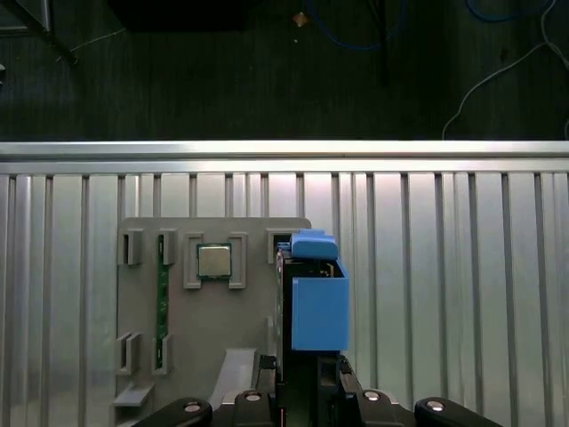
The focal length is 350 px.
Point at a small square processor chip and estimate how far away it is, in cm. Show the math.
Position in the image: (214, 261)
Opposite edges: (214, 245), (214, 277)
Apparent size = 277 - 245 = 32 px
Actual size ≈ 3.4 cm
Distance from the camera = focal length * actual size / apparent size = 350 * 3.4 / 32 = 37.2 cm
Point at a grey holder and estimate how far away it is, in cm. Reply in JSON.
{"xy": [205, 357], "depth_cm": 37.4}
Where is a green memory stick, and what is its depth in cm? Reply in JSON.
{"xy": [162, 294], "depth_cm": 35.9}
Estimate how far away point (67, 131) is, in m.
1.20
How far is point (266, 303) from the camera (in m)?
0.38
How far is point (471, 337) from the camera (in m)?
0.39
